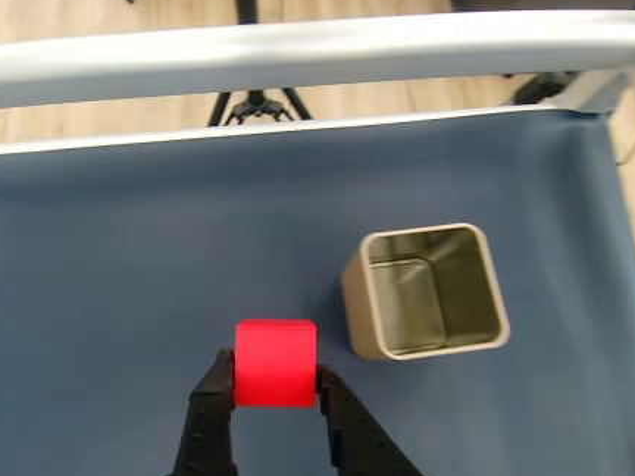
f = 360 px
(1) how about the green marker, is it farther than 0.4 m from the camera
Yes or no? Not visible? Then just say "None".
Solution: None
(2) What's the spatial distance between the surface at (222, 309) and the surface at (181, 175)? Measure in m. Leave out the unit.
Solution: 0.119
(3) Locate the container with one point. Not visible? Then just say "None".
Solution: (427, 291)
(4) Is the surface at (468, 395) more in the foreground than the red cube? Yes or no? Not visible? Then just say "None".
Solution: no
